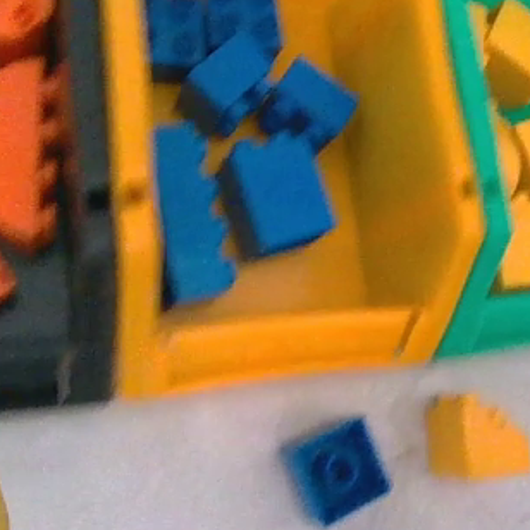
### If the robot pushed the loose blue brick at [334, 472] sideways toward the loose yellow brick at [479, 437], would it push to the left or right, as seen by the camera?
A: left
B: right
B

### Suppose the loose yellow brick at [479, 437] and a cup placed at the exact middle of the image trade positions. Which way does the cup travel, left or right?
A: right
B: left
A

